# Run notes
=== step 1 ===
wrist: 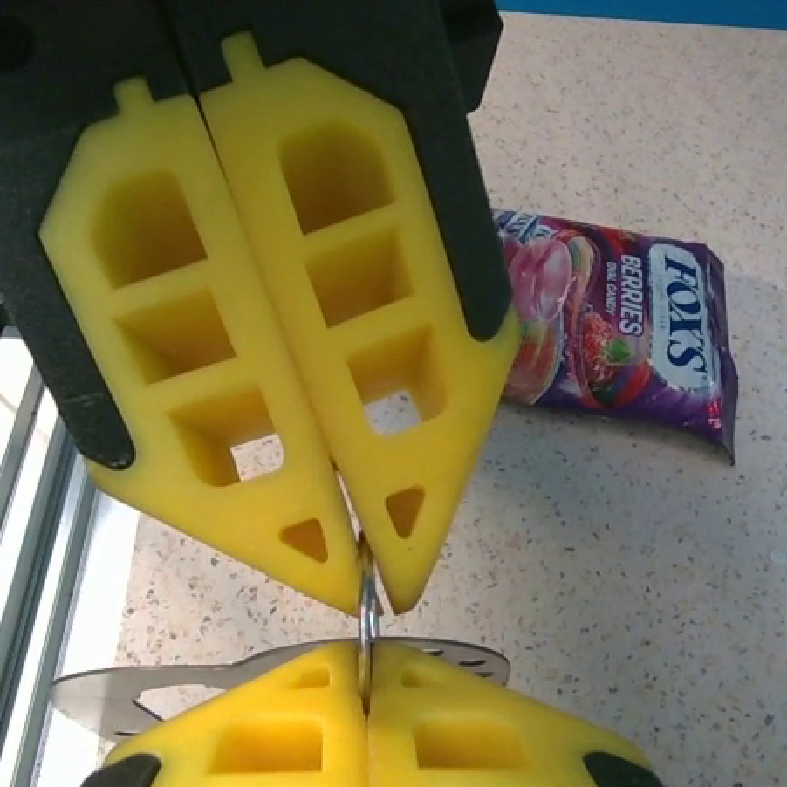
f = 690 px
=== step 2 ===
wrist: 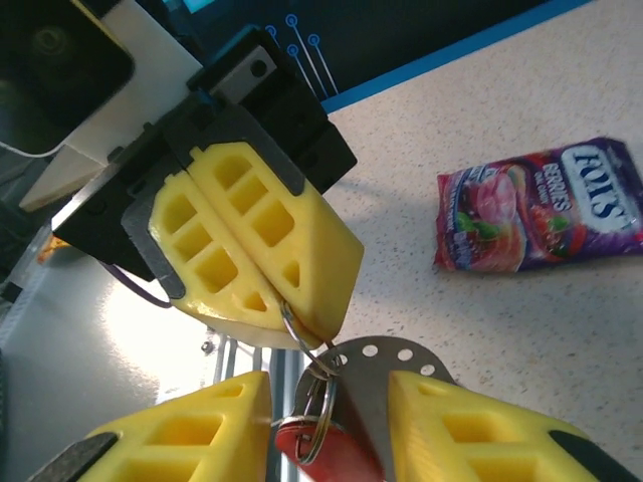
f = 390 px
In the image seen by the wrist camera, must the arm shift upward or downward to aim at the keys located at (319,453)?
down
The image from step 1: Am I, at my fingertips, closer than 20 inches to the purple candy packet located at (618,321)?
yes
